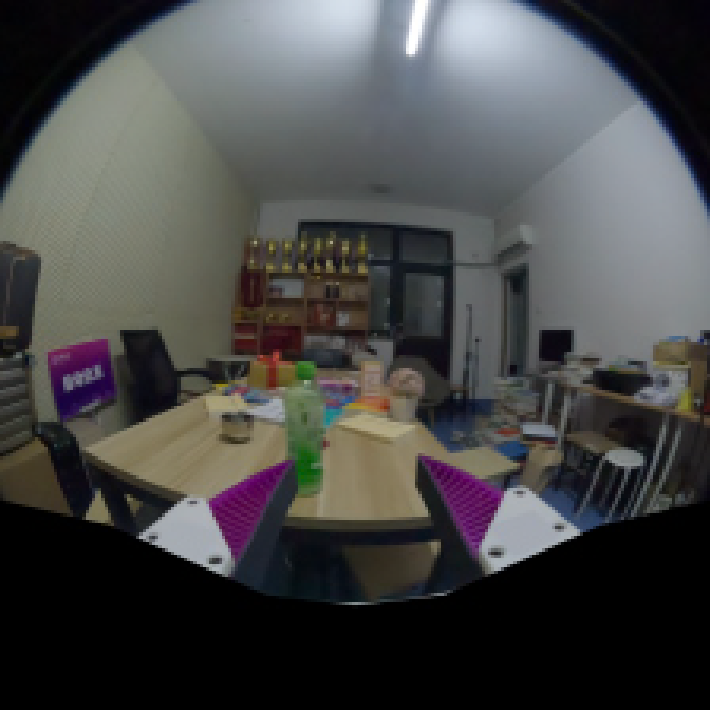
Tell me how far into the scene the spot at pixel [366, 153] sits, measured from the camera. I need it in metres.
2.64

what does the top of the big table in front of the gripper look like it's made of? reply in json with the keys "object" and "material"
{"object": "table top", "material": "wood or wood-look laminate"}

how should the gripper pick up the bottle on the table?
close the jaws gently around the middle of its body and keep it upright so it doesn't get squashed or tip over.

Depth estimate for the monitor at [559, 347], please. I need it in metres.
2.32

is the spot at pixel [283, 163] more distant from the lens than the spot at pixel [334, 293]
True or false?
False.

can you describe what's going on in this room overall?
it's a cluttered office or workroom seen through a wide fisheye lens, with a table in the middle covered in various items. there's a shelf topped with a row of gold trophies at the back, and a long desk piled with stuff along the right wall. a black office chair and a purple sign are over on the left.

